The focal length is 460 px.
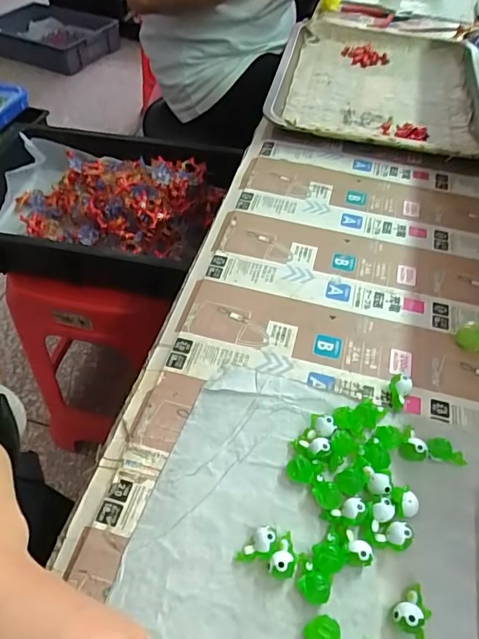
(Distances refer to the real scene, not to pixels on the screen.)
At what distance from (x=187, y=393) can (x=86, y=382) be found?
1035mm

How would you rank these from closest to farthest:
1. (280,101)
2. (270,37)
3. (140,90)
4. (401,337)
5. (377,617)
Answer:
(377,617), (401,337), (280,101), (270,37), (140,90)

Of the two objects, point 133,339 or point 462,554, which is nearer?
point 462,554

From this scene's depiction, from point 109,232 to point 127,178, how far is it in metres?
0.094

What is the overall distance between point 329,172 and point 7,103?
215.0 cm

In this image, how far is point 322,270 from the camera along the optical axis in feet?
1.336

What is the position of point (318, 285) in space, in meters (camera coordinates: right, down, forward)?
(0.066, -0.028, 0.394)

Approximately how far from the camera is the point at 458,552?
0.261 metres

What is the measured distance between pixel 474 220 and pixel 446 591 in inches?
13.45

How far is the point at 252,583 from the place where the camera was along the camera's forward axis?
0.813ft

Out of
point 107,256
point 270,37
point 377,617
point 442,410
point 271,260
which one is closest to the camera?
point 377,617

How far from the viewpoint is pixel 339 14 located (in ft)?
2.450

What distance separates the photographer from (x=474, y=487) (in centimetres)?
28.5

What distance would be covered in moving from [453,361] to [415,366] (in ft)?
0.105

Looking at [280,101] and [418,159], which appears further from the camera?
[280,101]

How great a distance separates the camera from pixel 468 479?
28.7 cm

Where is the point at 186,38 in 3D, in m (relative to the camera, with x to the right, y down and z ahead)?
(-0.107, -0.560, 0.953)

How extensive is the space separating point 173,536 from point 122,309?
0.506m

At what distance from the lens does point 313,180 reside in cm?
48.6

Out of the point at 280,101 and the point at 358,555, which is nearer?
the point at 358,555

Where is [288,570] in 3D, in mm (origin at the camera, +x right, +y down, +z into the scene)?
(26, 135, 243)

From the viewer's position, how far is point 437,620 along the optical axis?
240mm

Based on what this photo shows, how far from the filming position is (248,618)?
237 millimetres
